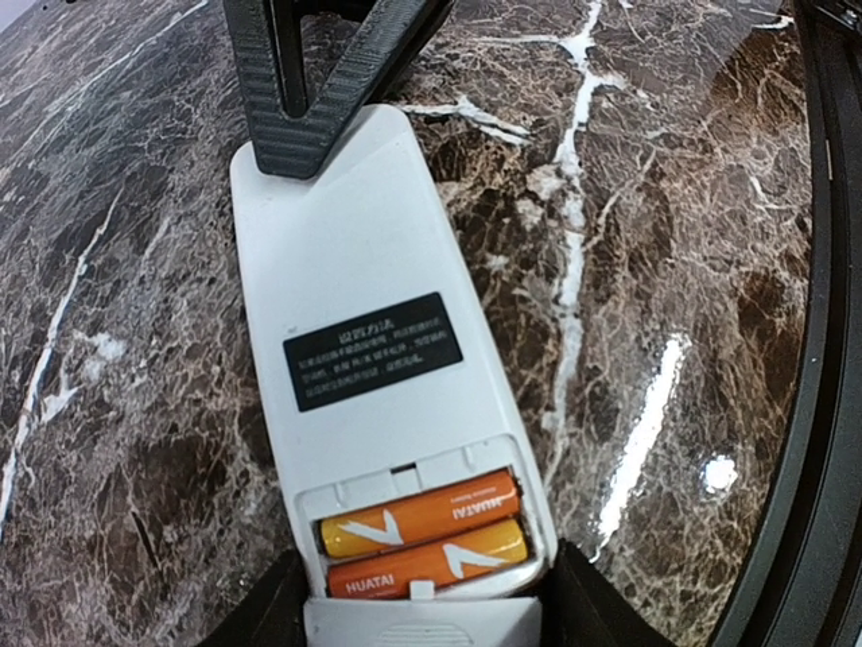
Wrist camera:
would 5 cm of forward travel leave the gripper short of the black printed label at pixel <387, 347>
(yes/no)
no

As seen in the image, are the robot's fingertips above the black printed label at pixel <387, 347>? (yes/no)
no

